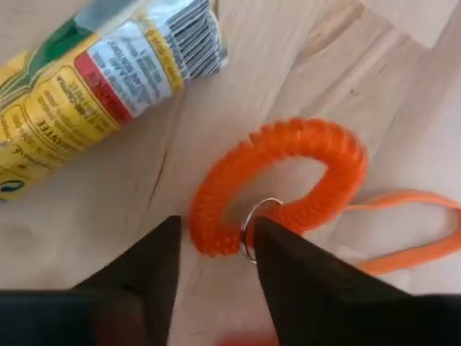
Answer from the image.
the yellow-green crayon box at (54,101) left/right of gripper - left
